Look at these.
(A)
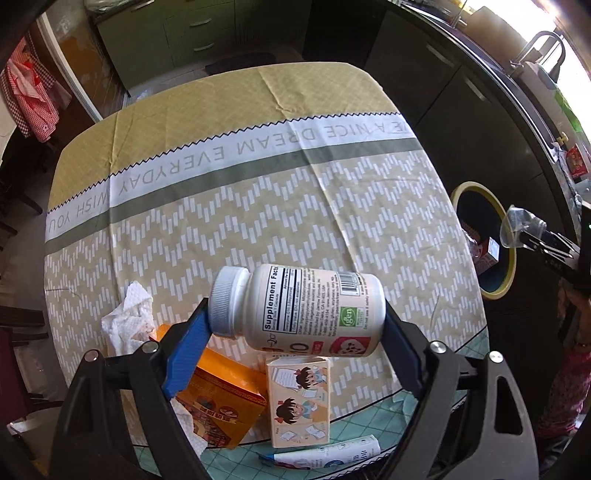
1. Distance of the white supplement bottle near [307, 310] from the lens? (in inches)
approx. 3.8 in
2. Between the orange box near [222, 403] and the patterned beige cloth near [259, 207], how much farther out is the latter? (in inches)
approx. 3.2 in
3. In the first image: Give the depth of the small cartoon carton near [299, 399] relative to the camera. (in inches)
approx. 6.6 in
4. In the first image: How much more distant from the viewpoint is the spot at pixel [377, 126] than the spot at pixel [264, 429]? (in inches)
approx. 4.1 in
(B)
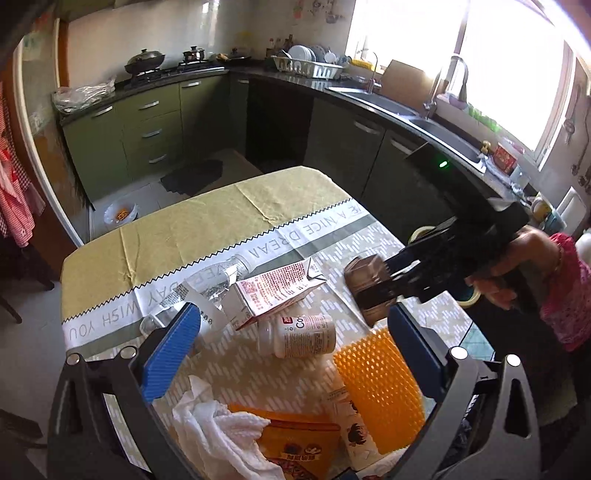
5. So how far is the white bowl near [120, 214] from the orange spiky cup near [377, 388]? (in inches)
approx. 58.2 in
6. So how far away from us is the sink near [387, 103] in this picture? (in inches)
approx. 40.4 in
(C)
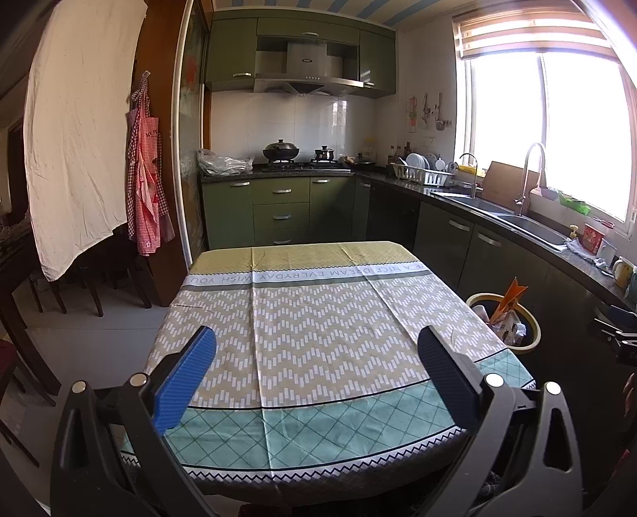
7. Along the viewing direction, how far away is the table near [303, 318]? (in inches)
approx. 16.2 in
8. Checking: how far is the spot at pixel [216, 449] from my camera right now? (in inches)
approx. 7.5 in
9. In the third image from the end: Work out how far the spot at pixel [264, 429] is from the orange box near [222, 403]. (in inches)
approx. 2.7 in
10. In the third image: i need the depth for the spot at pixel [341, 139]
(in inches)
approx. 91.9 in
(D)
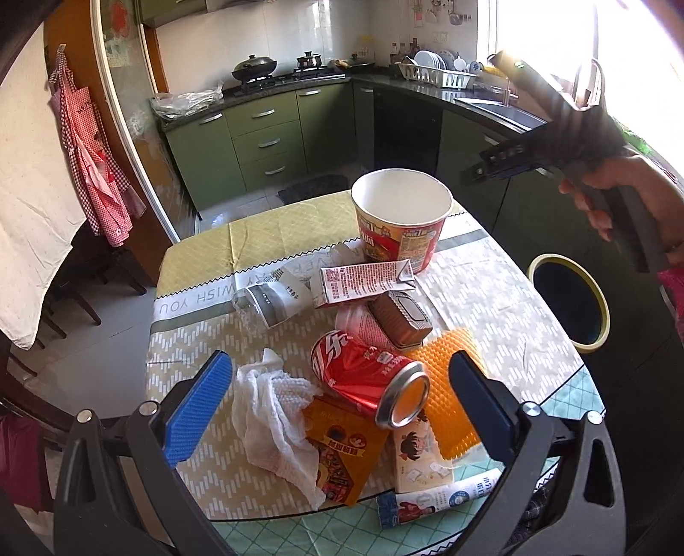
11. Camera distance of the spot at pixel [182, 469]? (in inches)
approx. 8.1 in
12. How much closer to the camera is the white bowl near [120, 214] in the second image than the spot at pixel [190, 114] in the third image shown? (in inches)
9.7 in
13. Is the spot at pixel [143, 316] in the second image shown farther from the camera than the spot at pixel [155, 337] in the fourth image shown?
no
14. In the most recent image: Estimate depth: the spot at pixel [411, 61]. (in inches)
approx. 43.9 in
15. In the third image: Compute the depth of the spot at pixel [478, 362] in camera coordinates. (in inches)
approx. 11.7 in
